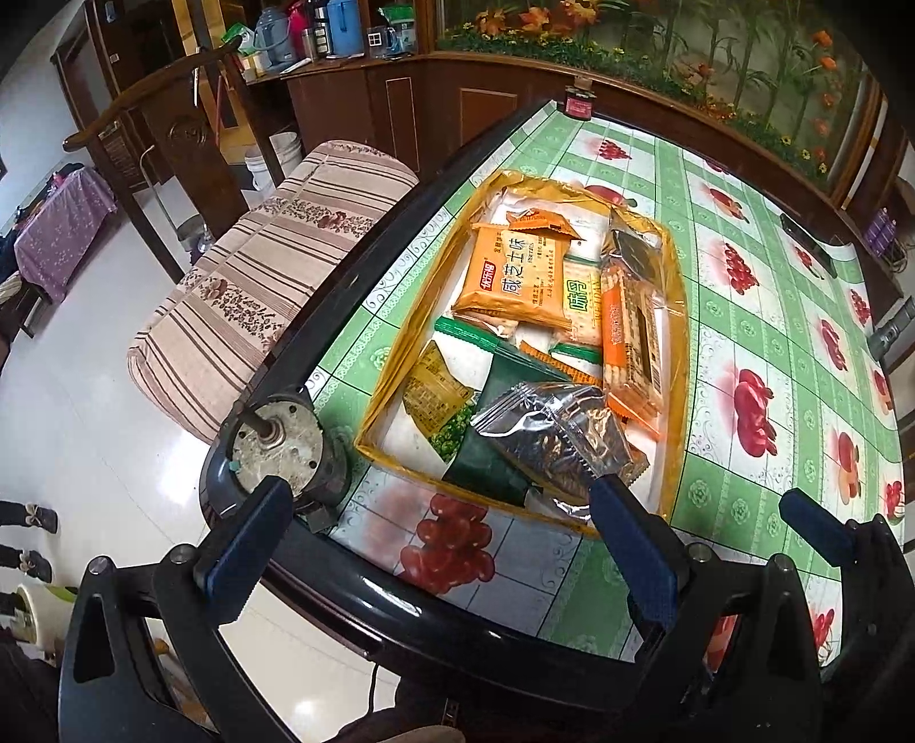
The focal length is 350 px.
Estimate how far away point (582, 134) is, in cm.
45.6
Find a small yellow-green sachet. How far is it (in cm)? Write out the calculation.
Location: (435, 394)
Edge pixels: (414, 422), (462, 384)
Size in the image = sqrt((462 - 414)^2 + (422 - 384)^2) = 61 px
Real size: about 3.7 cm
Depth = focal length * real size / size in the image = 350 * 3.7 / 61 = 21.2 cm
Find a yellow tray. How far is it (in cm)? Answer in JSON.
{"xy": [678, 320], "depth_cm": 22.8}
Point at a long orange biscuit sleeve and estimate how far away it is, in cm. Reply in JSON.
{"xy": [632, 343], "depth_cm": 20.1}
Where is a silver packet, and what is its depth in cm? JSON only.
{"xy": [549, 434], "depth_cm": 17.6}
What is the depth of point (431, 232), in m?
0.303
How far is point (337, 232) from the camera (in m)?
0.635
